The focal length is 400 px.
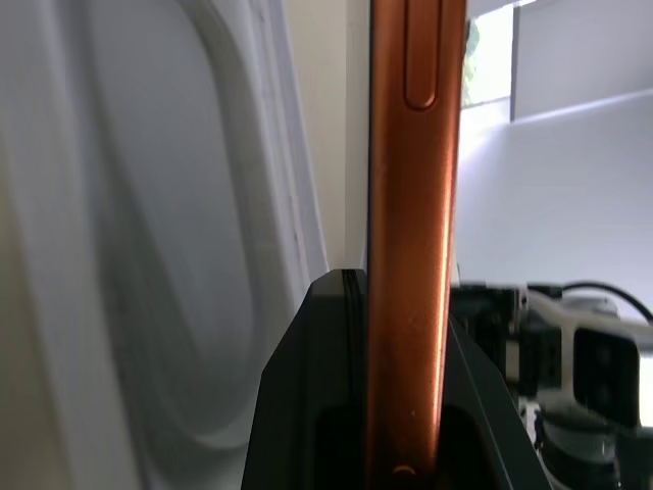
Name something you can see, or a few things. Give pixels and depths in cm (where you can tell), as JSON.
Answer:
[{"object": "white box", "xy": [154, 255]}, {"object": "phone", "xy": [408, 234], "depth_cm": 5.3}]

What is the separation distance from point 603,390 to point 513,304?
0.053 m

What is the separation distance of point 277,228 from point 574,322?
0.476 ft

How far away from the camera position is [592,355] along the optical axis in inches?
7.07

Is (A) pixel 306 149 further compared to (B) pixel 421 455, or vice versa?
(A) pixel 306 149

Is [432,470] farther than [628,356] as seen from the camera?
No

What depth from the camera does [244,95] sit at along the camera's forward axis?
0.168 m

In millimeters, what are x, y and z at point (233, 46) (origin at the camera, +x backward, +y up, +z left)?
(-162, 82, 38)

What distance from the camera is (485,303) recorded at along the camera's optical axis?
0.710ft

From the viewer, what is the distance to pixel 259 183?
0.566 ft

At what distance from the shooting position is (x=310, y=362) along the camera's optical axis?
6.4 centimetres

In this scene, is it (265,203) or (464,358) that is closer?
(464,358)

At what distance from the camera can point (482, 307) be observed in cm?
21.7

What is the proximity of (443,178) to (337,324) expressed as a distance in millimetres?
31

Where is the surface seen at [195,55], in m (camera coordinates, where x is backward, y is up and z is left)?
(-0.142, 0.068, 0.047)

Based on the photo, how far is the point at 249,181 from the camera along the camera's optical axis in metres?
0.167

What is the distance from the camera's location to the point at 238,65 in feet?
0.542

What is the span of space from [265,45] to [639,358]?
214 millimetres
